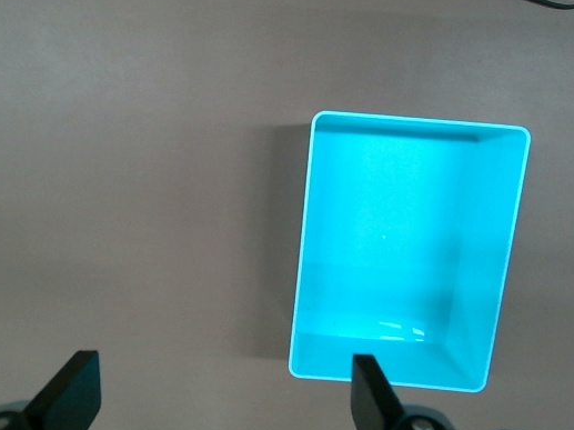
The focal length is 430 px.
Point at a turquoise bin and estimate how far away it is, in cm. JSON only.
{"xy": [412, 198], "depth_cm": 55.3}
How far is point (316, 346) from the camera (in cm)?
56.5
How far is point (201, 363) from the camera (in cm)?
60.0
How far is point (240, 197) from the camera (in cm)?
56.0
